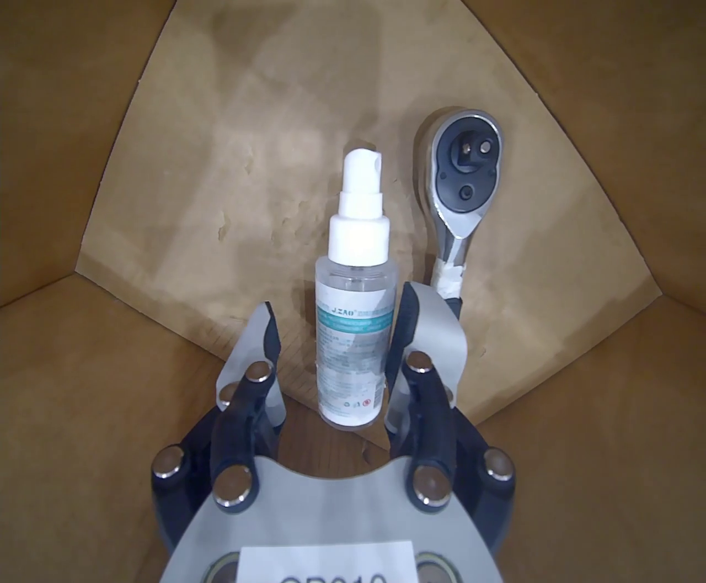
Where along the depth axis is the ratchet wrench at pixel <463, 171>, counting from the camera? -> Depth: 10.5 cm.
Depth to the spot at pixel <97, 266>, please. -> Estimated at 14.9 cm.
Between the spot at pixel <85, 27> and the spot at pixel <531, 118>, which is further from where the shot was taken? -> The spot at pixel <531, 118> is deeper.
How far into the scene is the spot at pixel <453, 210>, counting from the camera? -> Maybe 11.2 cm.
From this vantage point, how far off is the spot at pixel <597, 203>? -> 13.0 cm from the camera.
